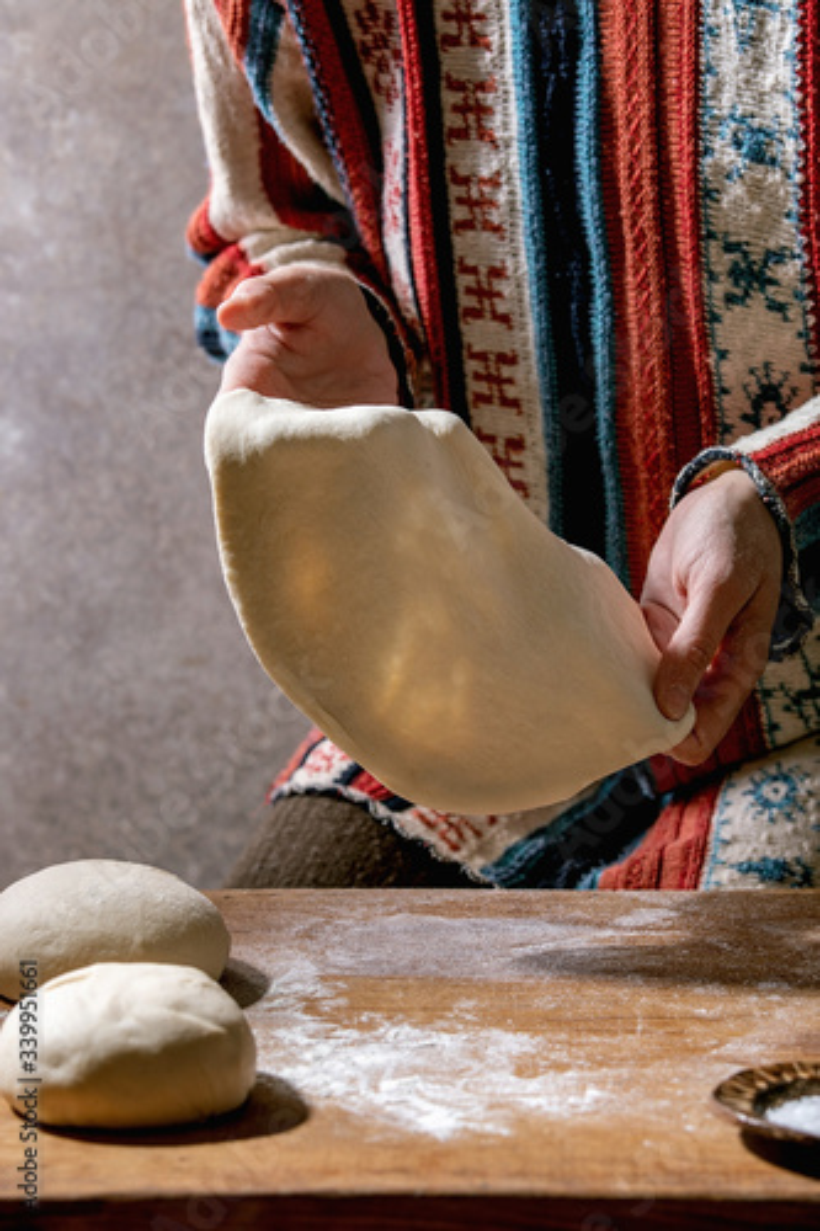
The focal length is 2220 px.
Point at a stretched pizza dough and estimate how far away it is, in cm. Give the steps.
Position in the image: (427, 606)
Edges: (210, 419), (614, 769)
Span in the image = √((614 - 210)² + (769 - 419)²) = 535 px
Physical span ≈ 29.0 cm
Depth = focal length · physical span / span in the image = 2220 · 29.0 / 535 = 120.3 cm
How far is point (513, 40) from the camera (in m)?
1.458
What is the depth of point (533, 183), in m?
1.459
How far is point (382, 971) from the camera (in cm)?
123.2
